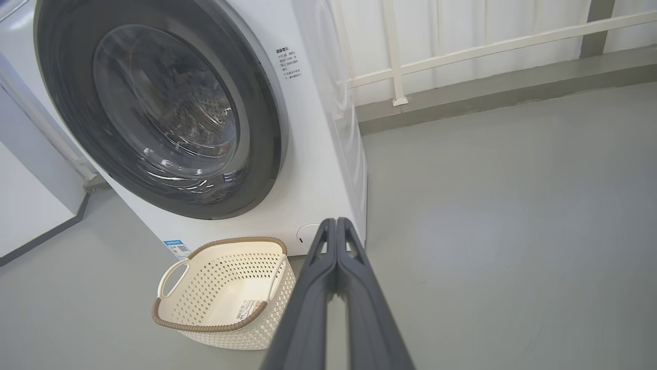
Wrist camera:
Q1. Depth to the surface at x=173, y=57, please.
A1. 0.444 meters

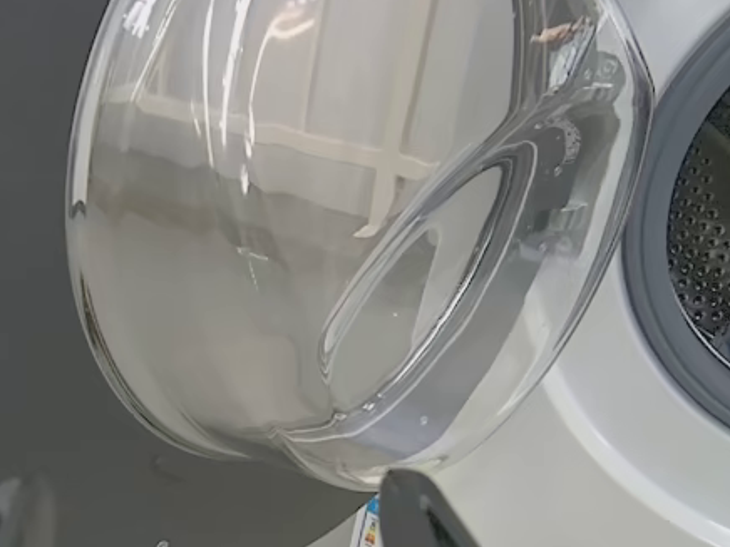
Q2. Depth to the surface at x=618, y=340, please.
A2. 0.605 meters

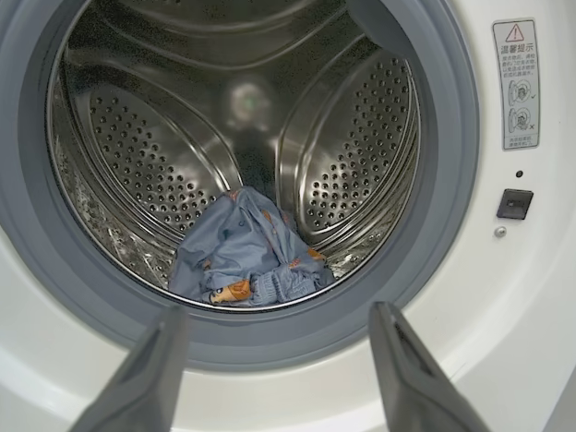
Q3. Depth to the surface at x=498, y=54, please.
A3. 0.268 meters

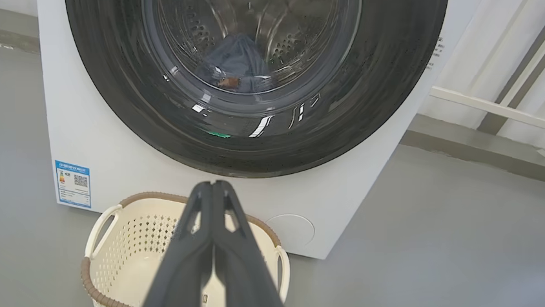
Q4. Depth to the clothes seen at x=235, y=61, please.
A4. 0.478 meters

